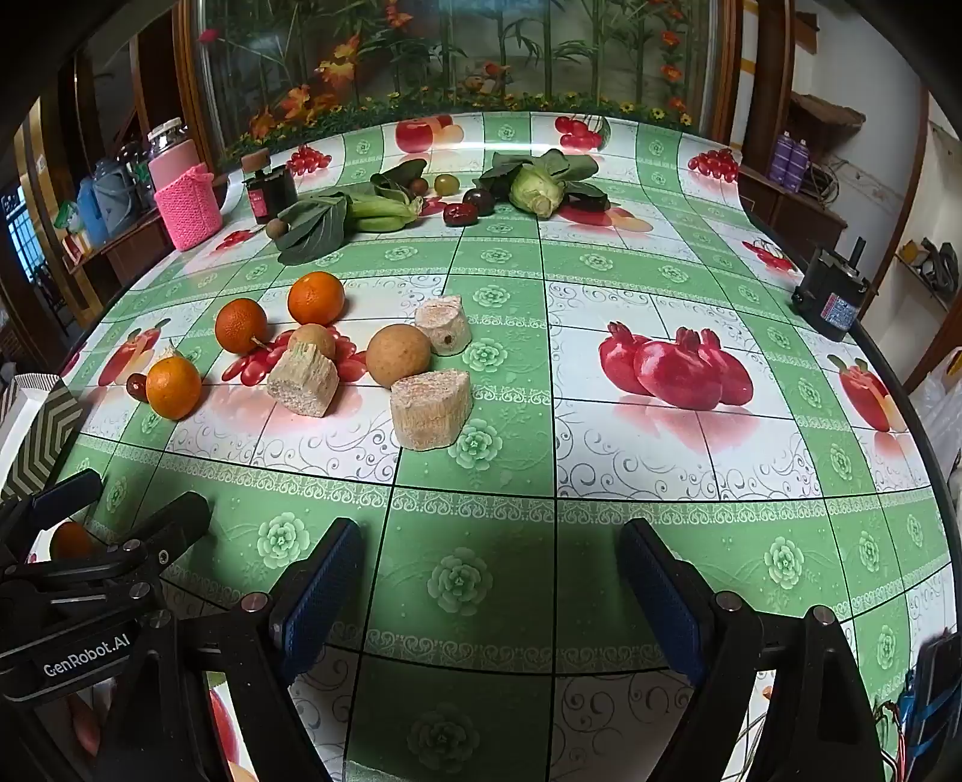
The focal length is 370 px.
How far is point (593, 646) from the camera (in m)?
0.096
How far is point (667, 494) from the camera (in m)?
0.126
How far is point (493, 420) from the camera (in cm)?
14.8
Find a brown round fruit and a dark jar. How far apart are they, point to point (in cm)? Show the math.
Brown round fruit: at (398, 351), depth ~ 14.2 cm
Dark jar: at (272, 191), depth ~ 29.9 cm
Gap in the image plane ~ 30.6 cm
Depth gap = 29.9 - 14.2 = 15.7 cm
Straight-line distance = sqrt(gap in the image plane**2 + depth gap**2) = sqrt(30.6**2 + 15.7**2) = 34.4 cm
